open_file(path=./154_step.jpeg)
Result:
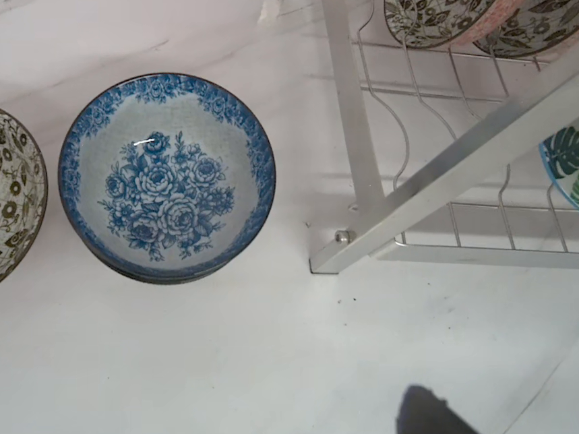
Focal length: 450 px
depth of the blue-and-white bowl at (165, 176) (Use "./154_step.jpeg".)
Around 283 mm.
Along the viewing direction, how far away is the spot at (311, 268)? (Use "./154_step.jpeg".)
Around 329 mm.
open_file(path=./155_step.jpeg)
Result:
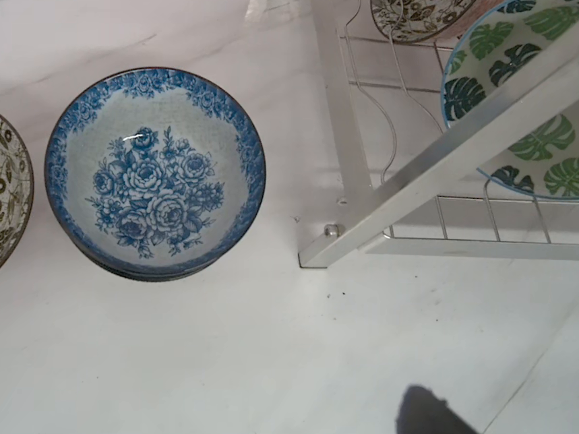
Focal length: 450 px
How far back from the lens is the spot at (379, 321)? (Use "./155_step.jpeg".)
Around 336 mm.
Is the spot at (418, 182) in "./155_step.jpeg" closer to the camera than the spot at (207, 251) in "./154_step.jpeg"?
Yes.
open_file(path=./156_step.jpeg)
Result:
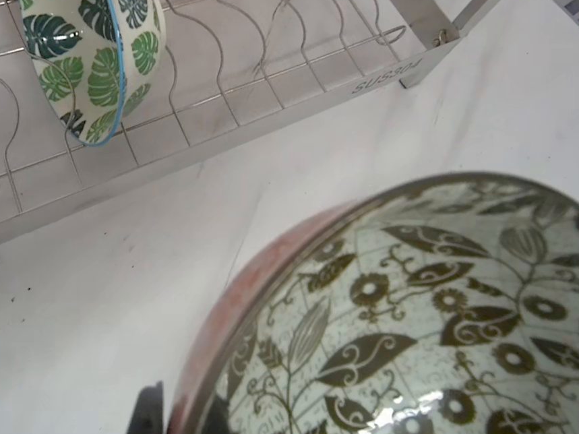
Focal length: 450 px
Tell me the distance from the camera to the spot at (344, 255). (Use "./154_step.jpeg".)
Around 297 mm.
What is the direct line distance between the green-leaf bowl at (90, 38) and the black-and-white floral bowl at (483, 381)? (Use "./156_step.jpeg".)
Around 273 mm.
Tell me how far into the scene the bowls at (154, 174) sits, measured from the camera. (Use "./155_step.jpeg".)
Around 277 mm.
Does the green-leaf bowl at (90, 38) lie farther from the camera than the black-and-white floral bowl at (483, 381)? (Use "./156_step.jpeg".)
Yes.
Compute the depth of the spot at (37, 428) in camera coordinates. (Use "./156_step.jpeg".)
Around 245 mm.
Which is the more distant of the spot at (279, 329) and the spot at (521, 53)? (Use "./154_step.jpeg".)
The spot at (521, 53).
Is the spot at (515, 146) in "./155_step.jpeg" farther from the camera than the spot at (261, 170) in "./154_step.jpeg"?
Yes.
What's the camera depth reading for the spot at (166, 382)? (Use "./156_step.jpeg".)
Around 280 mm.
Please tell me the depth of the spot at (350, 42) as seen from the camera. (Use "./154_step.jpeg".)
Around 322 mm.
